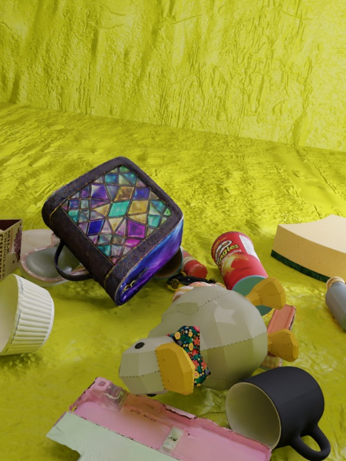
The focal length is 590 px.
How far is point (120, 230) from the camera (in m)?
0.96
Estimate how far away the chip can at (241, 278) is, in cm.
111.2
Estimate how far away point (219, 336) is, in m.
0.71
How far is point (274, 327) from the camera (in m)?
0.92
